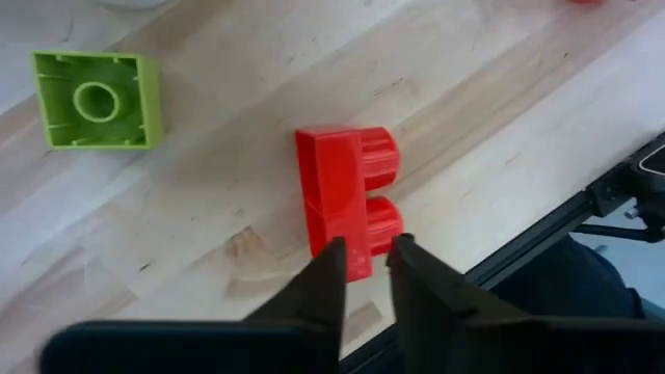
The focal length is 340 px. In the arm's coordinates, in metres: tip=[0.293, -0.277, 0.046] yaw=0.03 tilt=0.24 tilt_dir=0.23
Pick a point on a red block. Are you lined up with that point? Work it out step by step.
Red block: pixel (335, 197)
Spot straight below the gripper: (347, 221)
Offset right in the picture ≈ -0.005 m
Offset up in the picture ≈ 0.010 m
Picture right, in the arm's axes = (cos(yaw), sin(yaw)) = (cos(0.03), sin(0.03)) = (1.000, 0.030)
Picture up, in the arm's axes = (-sin(yaw), cos(yaw)) = (-0.030, 1.000)
Move = offset right × picture right + offset up × picture up = -0.005 × (1.000, 0.030) + 0.010 × (-0.030, 1.000) = (-0.005, 0.010) m
Target = tip + move = (0.293, -0.277) + (-0.005, 0.010) = (0.288, -0.267) m
Distance to move = √((-0.005)² + 0.010²) = 0.011 m
Lined up (within 0.02 m)? 0.011 < 0.02, so yes
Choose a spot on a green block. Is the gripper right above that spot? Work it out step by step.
Green block: pixel (98, 101)
Spot straight below the gripper: (347, 221)
Offset right in the picture ≈ -0.087 m
Offset up in the picture ≈ 0.046 m
Picture right, in the arm's axes = (cos(yaw), sin(yaw)) = (cos(0.03), sin(0.03)) = (1.000, 0.030)
Picture up, in the arm's axes = (-sin(yaw), cos(yaw)) = (-0.030, 1.000)
Move = offset right × picture right + offset up × picture up = -0.087 × (1.000, 0.030) + 0.046 × (-0.030, 1.000) = (-0.088, 0.043) m
Target = tip + move = (0.293, -0.277) + (-0.088, 0.043) = (0.205, -0.234) m
Distance to move = √((-0.088)² + 0.043²) = 0.098 m
Lined up (within 0.02 m)? 0.098 ≥ 0.02, so no
